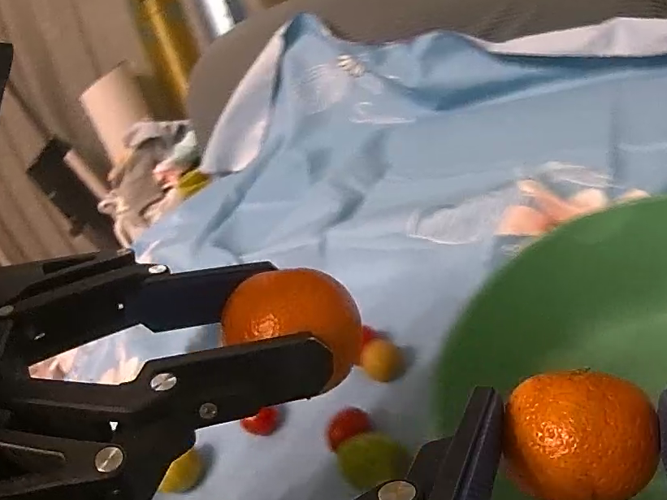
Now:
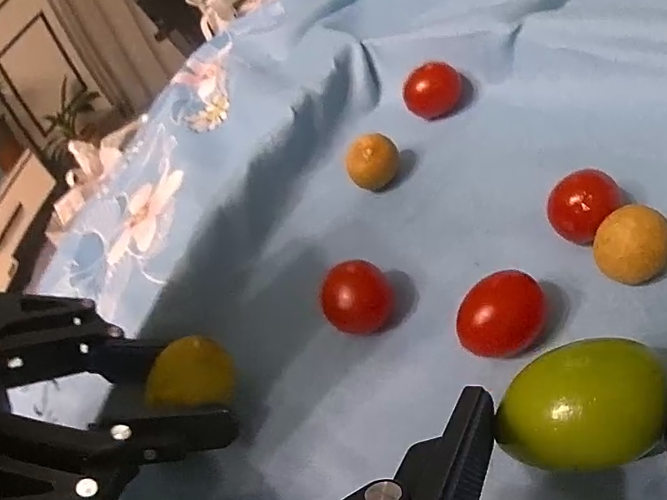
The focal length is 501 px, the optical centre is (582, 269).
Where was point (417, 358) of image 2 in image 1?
[290, 442]
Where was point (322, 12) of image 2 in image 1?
[210, 226]
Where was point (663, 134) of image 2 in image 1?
[407, 292]
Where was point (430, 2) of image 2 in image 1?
[280, 213]
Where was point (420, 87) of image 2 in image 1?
hidden
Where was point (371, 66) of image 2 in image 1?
hidden
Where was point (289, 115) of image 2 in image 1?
hidden
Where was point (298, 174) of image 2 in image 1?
hidden
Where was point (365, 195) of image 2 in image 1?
hidden
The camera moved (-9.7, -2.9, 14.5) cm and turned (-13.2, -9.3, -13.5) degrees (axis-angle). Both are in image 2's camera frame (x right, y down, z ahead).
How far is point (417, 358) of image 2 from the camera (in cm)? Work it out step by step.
In image 1: (290, 442)
Lens distortion: too large to triangulate
Depth ≈ 16.7 cm
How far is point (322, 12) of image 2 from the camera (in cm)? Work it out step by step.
In image 1: (210, 226)
Lens distortion: too large to triangulate
Depth ≈ 35.8 cm
